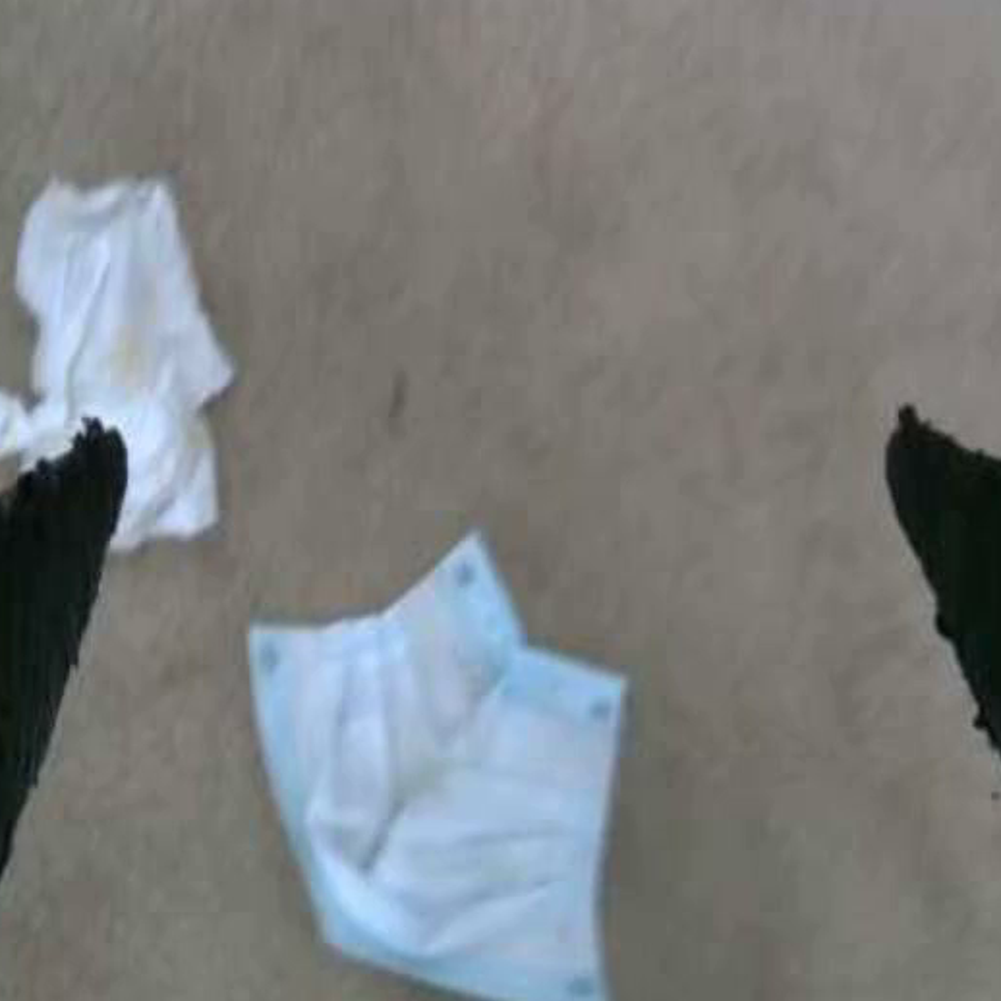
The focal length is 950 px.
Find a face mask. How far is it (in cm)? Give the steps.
Position in the image: (437, 750)
Edge pixels: (267, 762), (610, 779)
Size in pixels = sqrt((610 - 267)^2 + (779 - 762)^2) = 343 px
Real size: about 11.2 cm
Distance from the camera = focal length * real size / size in pixels = 950 * 11.2 / 343 = 31.0 cm
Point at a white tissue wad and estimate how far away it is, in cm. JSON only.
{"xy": [128, 354], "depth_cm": 34.4}
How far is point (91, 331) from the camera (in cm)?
34.3
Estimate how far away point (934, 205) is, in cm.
40.0
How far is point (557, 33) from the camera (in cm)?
43.5
